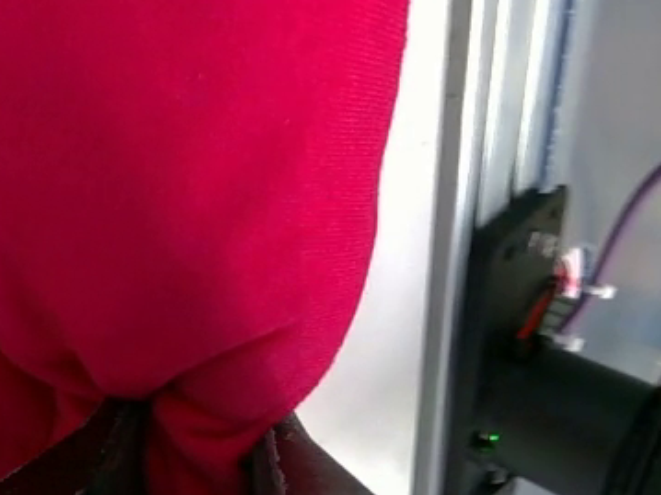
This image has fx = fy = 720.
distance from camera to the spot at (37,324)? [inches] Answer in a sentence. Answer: From the lens, the spot at (37,324) is about 4.1 in away.
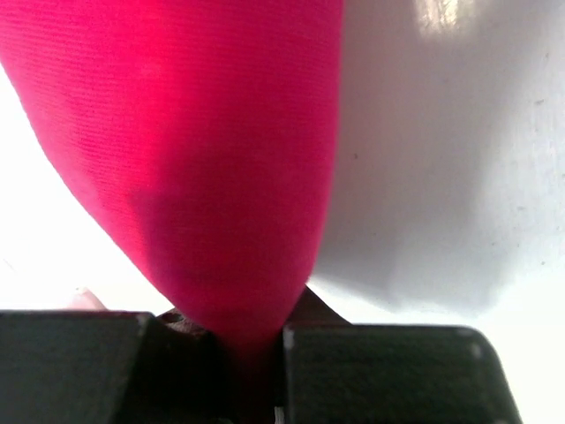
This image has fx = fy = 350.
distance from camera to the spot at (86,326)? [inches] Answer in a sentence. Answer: From the lens, the spot at (86,326) is about 1.3 in away.
